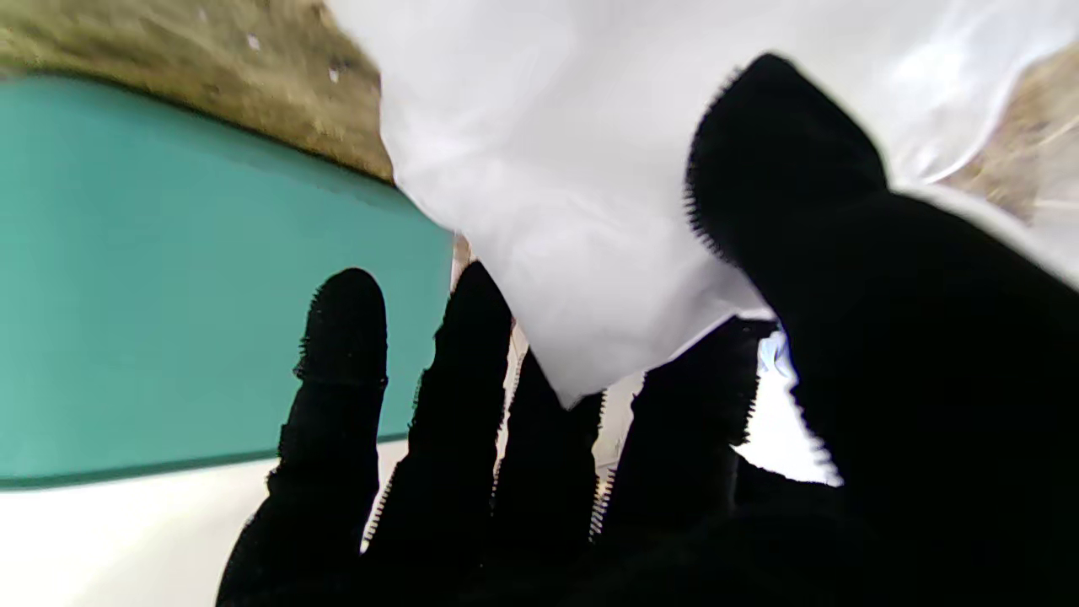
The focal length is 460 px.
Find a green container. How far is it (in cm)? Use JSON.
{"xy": [181, 226], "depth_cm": 18.6}
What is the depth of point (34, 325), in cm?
15.7
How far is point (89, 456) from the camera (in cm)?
16.3
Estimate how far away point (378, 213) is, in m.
0.261
